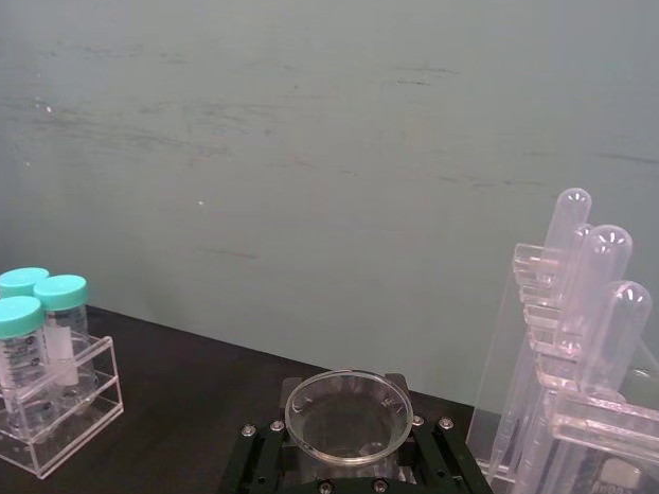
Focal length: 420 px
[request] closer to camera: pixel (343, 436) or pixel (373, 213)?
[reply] pixel (343, 436)
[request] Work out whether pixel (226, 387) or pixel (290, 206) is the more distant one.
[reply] pixel (290, 206)
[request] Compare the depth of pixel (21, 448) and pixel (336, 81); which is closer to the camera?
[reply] pixel (21, 448)
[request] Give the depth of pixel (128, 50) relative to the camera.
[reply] 68.9 cm
